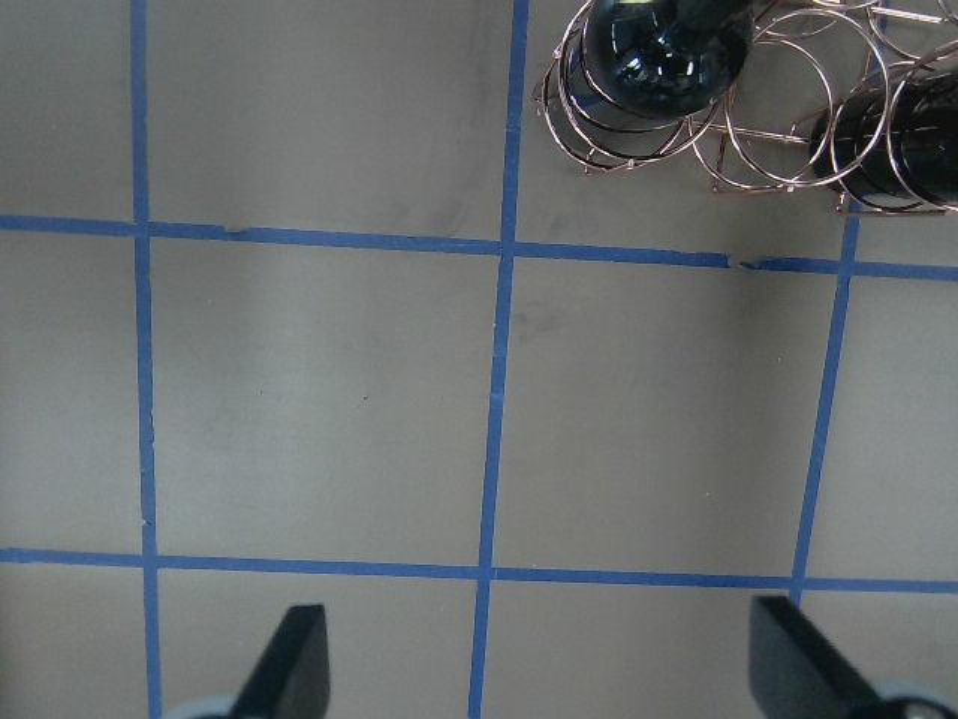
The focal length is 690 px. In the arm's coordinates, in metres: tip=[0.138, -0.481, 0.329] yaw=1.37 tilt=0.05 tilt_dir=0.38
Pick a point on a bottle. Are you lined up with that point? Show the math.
Bottle: pixel (660, 59)
Spot straight below the gripper: (488, 381)
Offset right in the image ≈ 0.067 m
Offset up in the image ≈ 0.163 m
Image right, in the arm's axes = (cos(yaw), sin(yaw)) = (cos(1.37), sin(1.37)) = (0.199, 0.980)
Image up, in the arm's axes = (-sin(yaw), cos(yaw)) = (-0.980, 0.199)
Move = offset right × image right + offset up × image up = 0.067 × (0.199, 0.980) + 0.163 × (-0.980, 0.199) = (-0.146, 0.098) m
Goal = tip + move = (0.138, -0.481) + (-0.146, 0.098) = (-0.008, -0.383) m
Length of the move = √((-0.146)² + 0.098²) = 0.176 m
Lined up (within 0.02 m)? 0.176 ≥ 0.02, so no
